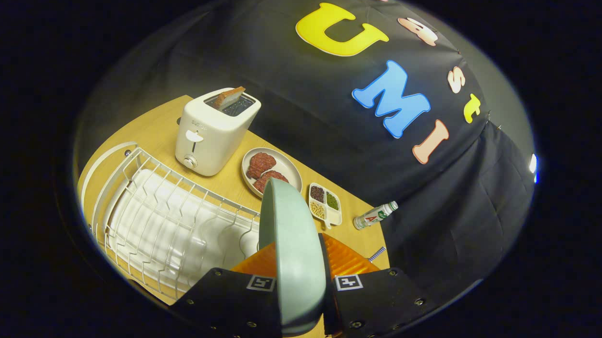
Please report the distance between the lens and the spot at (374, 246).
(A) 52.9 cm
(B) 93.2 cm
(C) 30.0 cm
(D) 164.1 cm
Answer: (A) 52.9 cm
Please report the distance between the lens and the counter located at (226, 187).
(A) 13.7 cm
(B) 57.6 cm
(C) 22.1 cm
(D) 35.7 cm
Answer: (D) 35.7 cm
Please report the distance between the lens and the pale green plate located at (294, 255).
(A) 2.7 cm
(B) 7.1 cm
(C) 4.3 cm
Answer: (B) 7.1 cm
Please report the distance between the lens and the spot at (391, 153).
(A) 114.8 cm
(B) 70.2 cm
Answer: (B) 70.2 cm
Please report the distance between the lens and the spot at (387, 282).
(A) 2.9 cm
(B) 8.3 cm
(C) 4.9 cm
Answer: (C) 4.9 cm
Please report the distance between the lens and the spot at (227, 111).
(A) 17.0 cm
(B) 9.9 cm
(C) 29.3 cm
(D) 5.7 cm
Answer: (C) 29.3 cm
